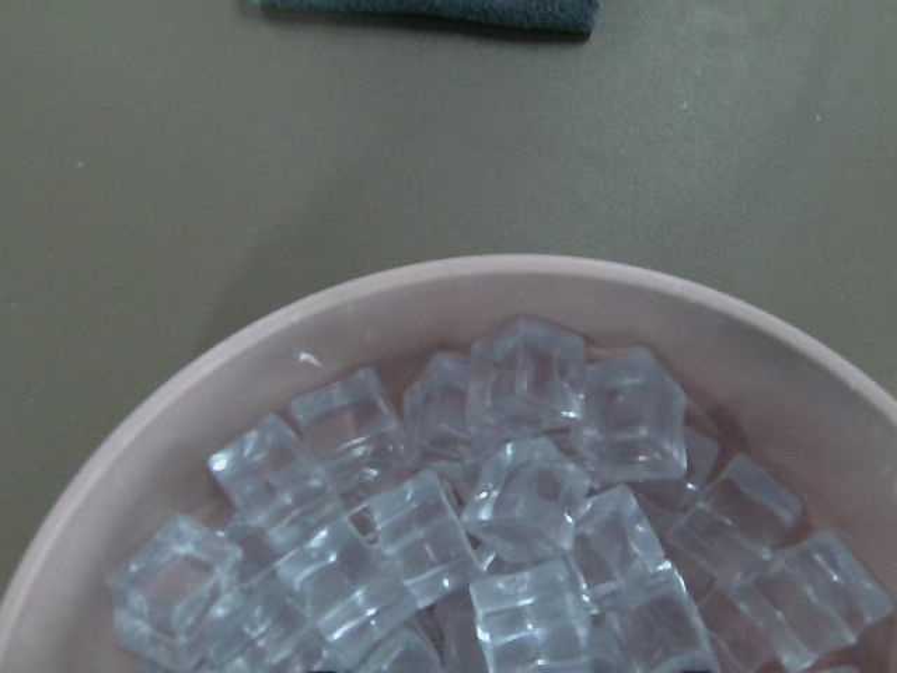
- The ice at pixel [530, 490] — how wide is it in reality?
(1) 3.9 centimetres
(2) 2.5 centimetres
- (2)
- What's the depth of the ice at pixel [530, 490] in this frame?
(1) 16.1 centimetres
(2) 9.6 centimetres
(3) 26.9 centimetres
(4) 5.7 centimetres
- (1)
